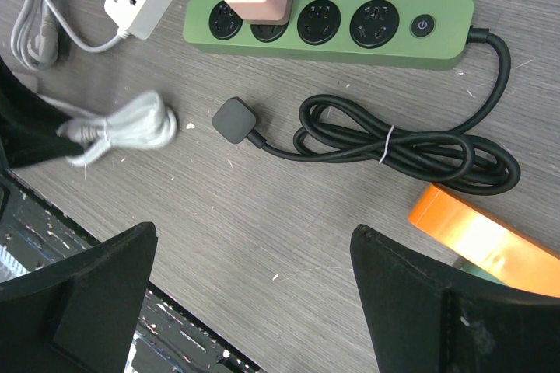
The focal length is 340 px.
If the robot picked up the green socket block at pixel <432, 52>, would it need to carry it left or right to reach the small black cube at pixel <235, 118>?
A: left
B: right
A: left
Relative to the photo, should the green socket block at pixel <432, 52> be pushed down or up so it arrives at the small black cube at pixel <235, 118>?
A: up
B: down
B: down
